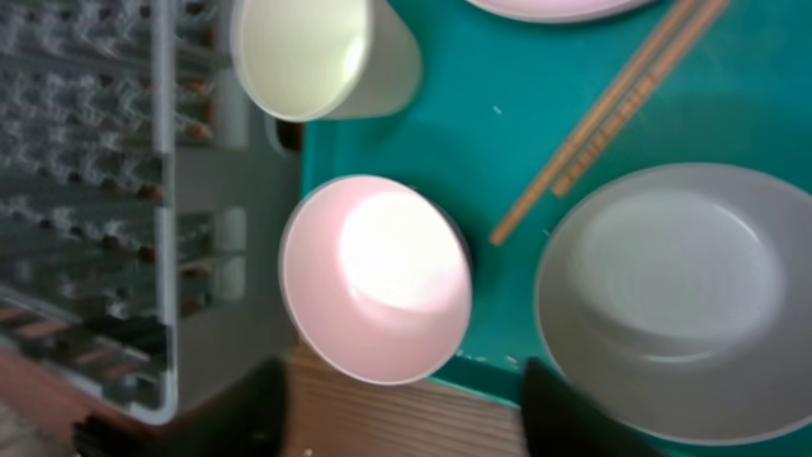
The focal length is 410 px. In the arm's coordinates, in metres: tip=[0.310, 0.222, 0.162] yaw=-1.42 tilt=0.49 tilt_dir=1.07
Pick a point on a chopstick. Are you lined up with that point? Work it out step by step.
Chopstick: pixel (650, 81)
Spot straight below the gripper: (511, 249)
Offset right in the image ≈ 0.065 m
Offset up in the image ≈ 0.090 m
Image right, in the arm's axes = (cos(yaw), sin(yaw)) = (cos(-1.42), sin(-1.42)) = (0.150, -0.989)
Image up, in the arm's axes = (-sin(yaw), cos(yaw)) = (0.989, 0.150)
Move = offset right · image right + offset up · image up = 0.065 · (0.150, -0.989) + 0.090 · (0.989, 0.150) = (0.099, -0.051) m
New position = tip + move = (0.310, 0.222) + (0.099, -0.051) = (0.409, 0.171) m
Distance to move = √(0.099² + (-0.051)²) = 0.111 m
Lined up (within 0.02 m)? 0.111 ≥ 0.02, so no
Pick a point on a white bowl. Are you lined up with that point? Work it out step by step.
White bowl: pixel (376, 274)
Spot straight below the gripper: (511, 249)
Offset right in the image ≈ -0.088 m
Offset up in the image ≈ -0.024 m
Image right, in the arm's axes = (cos(yaw), sin(yaw)) = (cos(-1.42), sin(-1.42)) = (0.150, -0.989)
Image up, in the arm's axes = (-sin(yaw), cos(yaw)) = (0.989, 0.150)
Move = offset right · image right + offset up · image up = -0.088 · (0.150, -0.989) + (-0.024) · (0.989, 0.150) = (-0.037, 0.083) m
New position = tip + move = (0.310, 0.222) + (-0.037, 0.083) = (0.273, 0.305) m
Distance to move = √((-0.037)² + 0.083²) = 0.091 m
Lined up (within 0.02 m)? 0.091 ≥ 0.02, so no
